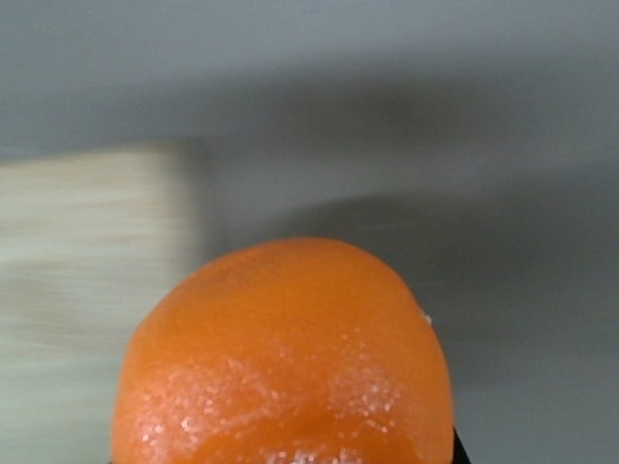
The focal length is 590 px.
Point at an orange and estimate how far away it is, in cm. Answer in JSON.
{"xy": [283, 419], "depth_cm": 10.5}
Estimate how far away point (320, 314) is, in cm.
11.2
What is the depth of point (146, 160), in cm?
19.4
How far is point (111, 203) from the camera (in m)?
0.199
